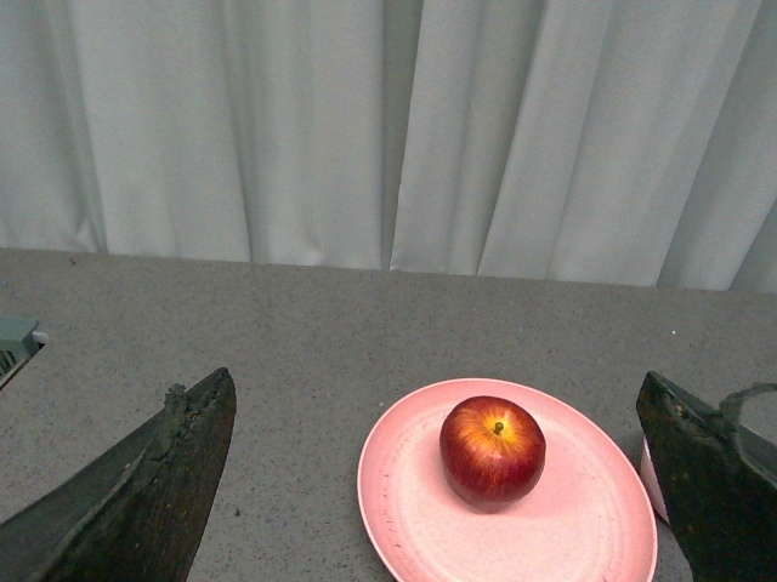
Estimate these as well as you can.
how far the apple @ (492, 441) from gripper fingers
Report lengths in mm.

274mm

